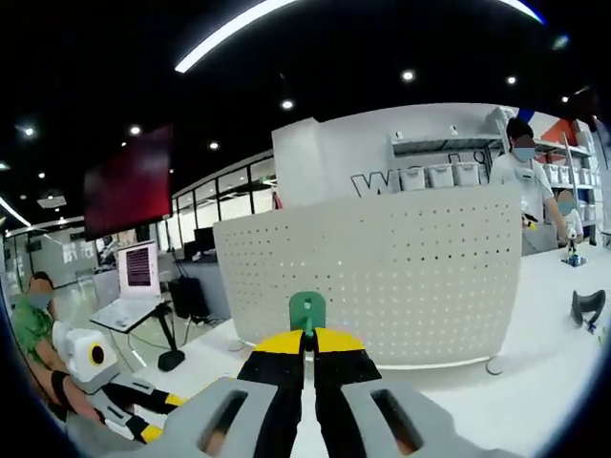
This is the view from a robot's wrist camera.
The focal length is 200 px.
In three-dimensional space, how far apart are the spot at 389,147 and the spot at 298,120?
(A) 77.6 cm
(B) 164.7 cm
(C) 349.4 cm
B
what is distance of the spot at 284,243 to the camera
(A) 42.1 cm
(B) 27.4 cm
A
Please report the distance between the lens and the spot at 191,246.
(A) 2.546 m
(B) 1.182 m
A
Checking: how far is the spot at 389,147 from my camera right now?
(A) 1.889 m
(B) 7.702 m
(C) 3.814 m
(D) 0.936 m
A
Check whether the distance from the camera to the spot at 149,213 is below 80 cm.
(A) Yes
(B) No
A
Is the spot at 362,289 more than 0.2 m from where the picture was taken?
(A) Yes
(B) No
A
